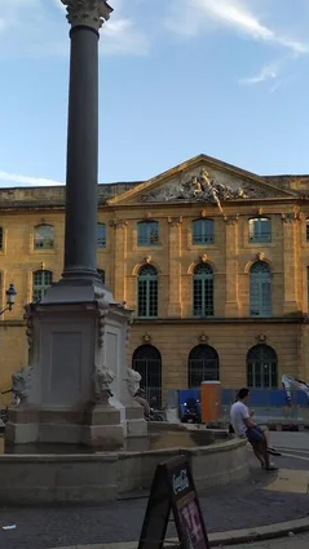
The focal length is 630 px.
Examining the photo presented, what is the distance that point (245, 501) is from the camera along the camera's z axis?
8.94m

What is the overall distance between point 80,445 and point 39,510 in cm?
243

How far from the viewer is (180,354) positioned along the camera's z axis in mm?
43824

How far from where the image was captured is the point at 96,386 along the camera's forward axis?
10.8 metres

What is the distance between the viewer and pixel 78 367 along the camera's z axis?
1112 cm

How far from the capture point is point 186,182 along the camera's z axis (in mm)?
46344

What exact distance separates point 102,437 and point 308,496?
135 inches

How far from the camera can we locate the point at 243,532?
703 centimetres

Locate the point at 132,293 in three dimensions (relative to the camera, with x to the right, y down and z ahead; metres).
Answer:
(-1.59, 1.41, 45.89)

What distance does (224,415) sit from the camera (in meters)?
31.8

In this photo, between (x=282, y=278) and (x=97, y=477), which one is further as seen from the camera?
(x=282, y=278)

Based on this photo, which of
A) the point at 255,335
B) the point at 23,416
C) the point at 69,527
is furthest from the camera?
the point at 255,335

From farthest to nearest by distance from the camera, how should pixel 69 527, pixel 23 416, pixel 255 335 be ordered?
pixel 255 335 > pixel 23 416 > pixel 69 527

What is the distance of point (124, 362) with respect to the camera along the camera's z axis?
484 inches

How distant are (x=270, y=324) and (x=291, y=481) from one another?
32735 mm

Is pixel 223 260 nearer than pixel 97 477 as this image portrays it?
No

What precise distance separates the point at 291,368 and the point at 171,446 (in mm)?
32638

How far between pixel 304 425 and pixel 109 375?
69.5ft

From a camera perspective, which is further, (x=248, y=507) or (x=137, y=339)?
(x=137, y=339)

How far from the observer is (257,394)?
114ft

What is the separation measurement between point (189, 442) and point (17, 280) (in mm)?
37035

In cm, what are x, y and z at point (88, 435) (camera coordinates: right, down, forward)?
(-111, 271, 1053)

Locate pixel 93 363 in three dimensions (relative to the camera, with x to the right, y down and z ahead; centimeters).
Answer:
(-105, 155, 1095)
